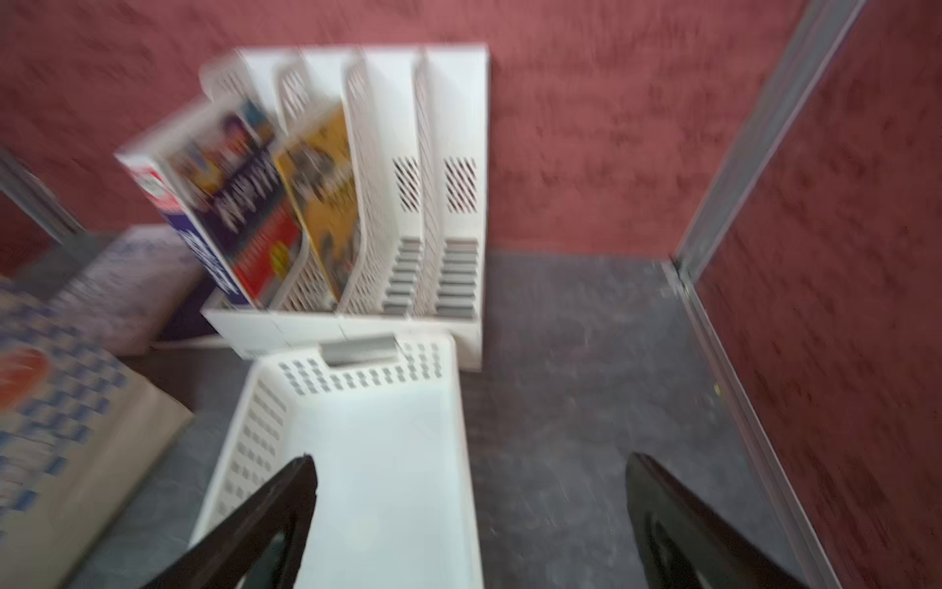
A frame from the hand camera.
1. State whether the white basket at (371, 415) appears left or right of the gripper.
left
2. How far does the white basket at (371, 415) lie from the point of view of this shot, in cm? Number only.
38.3
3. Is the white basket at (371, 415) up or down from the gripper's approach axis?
down
